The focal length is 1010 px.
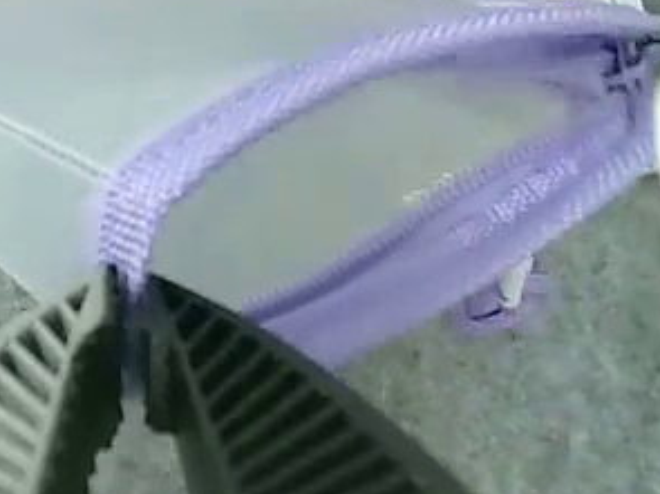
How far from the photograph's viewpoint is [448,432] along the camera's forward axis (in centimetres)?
32.3

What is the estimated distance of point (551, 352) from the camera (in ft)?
1.112

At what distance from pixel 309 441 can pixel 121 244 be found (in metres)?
0.045

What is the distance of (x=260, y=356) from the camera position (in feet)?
0.375

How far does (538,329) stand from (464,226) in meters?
0.165

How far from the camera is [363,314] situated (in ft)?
0.582

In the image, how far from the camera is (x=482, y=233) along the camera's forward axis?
184 mm

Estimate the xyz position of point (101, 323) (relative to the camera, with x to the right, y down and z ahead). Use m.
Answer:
(-0.027, 0.009, 0.118)

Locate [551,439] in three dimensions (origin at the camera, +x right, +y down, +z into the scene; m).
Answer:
(0.067, 0.058, 0.332)

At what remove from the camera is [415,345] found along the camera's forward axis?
32.7cm

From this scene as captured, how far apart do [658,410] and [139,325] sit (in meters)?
0.255

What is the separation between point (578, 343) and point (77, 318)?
0.250 m

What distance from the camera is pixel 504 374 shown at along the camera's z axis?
0.333 m

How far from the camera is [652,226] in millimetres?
361

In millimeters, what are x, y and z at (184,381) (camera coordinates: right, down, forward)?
(-16, 15, 112)

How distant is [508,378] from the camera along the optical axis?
333 mm
